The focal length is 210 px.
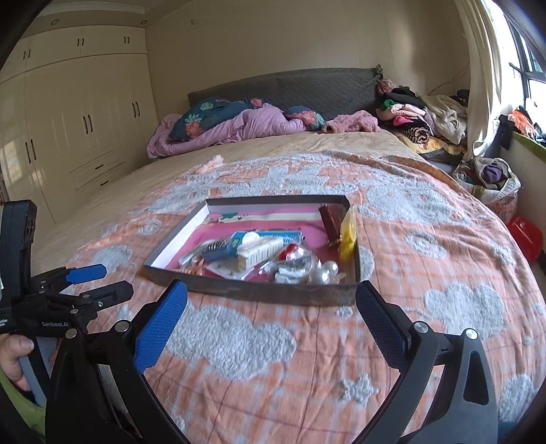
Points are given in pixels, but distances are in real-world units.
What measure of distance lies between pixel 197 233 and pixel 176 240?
0.052 meters

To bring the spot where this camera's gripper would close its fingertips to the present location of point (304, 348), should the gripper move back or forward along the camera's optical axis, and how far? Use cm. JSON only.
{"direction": "forward", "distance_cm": 5.9}

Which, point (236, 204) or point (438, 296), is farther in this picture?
point (236, 204)

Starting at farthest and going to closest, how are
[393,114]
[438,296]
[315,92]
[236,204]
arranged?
[315,92] > [393,114] > [236,204] > [438,296]

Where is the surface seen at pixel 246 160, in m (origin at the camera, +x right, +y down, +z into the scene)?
(-0.113, -0.288, 0.908)

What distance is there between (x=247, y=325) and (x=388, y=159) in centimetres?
75.7

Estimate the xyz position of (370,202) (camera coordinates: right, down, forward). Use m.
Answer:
(0.217, -0.049, 0.423)

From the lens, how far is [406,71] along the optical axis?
142.1cm

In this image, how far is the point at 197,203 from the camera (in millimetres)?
534

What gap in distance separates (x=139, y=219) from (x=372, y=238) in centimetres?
55.1

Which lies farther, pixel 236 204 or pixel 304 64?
pixel 304 64

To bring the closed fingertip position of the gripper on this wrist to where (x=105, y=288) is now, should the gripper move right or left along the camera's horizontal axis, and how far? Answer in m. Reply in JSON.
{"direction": "left", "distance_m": 0.139}

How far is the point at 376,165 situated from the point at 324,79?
1.591m

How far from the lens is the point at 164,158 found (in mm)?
1559

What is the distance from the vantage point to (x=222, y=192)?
0.572 m

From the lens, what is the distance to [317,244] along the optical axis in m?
0.324

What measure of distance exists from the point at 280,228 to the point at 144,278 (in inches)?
10.17

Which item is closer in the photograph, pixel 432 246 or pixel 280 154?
pixel 432 246

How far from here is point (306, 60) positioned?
170.7cm

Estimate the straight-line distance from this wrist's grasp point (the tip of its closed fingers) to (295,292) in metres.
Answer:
0.103

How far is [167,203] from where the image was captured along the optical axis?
60.0cm

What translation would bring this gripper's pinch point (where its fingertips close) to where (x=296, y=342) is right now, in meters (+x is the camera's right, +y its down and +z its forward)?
(0.025, 0.089, 0.068)

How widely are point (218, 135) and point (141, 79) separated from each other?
1936mm

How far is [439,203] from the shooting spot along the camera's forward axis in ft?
1.181

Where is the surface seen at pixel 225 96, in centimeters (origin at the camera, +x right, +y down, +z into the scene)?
(-50.5, -140.7, 197.5)

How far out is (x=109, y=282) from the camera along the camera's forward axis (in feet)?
0.995

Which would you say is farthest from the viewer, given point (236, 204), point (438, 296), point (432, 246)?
point (236, 204)
